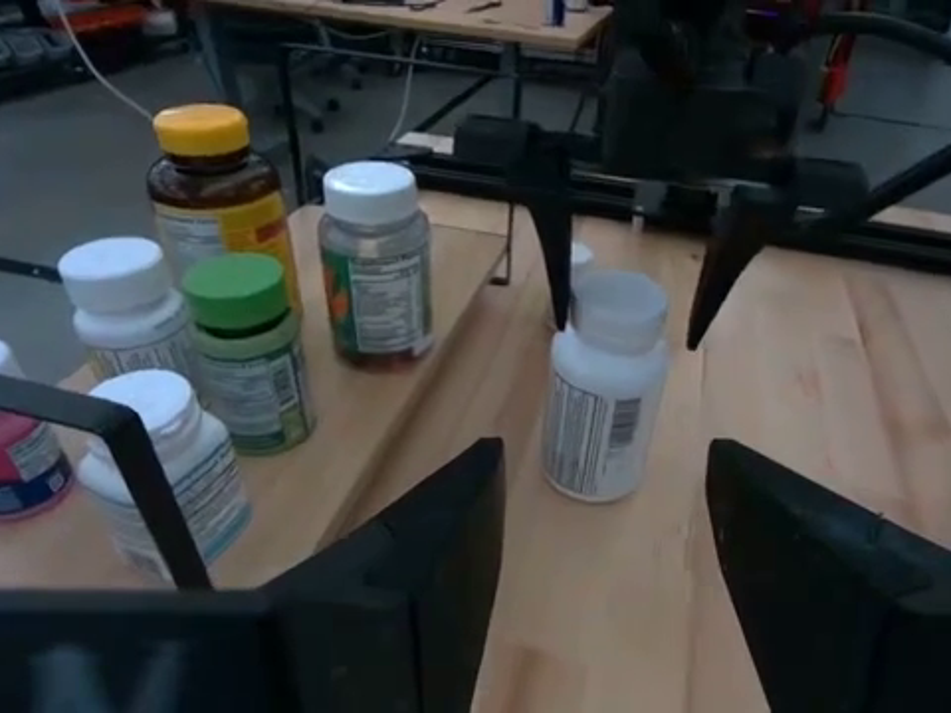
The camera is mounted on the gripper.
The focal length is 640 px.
To fit around the white bottle at pixel 607,397, the fingers should spread 60 mm.
The estimate for the length of the white bottle at pixel 607,397 is 141 mm.
The distance from the camera to the white bottle at pixel 607,397 comes out to 327 mm.
